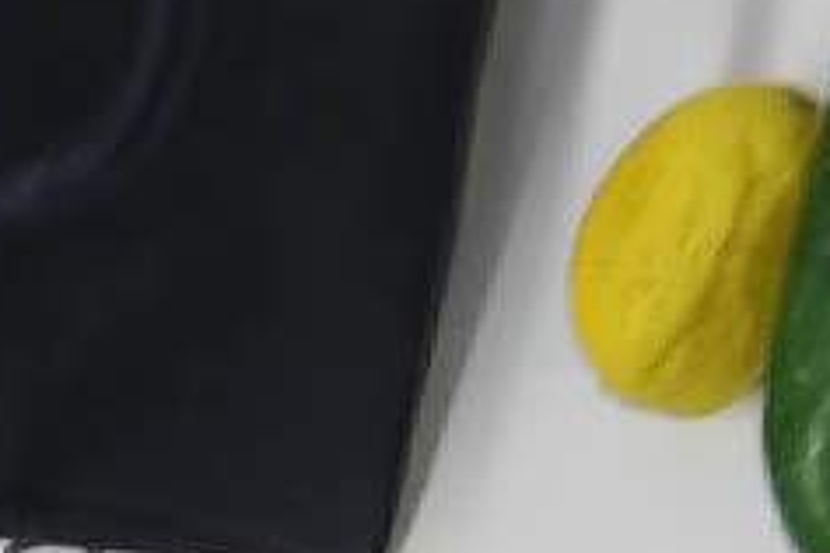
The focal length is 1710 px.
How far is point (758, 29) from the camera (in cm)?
37.3
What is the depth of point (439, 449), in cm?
44.3
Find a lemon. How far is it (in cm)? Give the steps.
Position in the image: (691, 222)
Endpoints: (649, 408), (721, 90)
Size in the image = √((721 − 649)² + (408 − 90)²) = 326 px
Physical size ≈ 6.3 cm
Depth = focal length × physical size ÷ size in the image = 1710 × 6.3 ÷ 326 = 33.0 cm
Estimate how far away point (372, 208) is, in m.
0.420
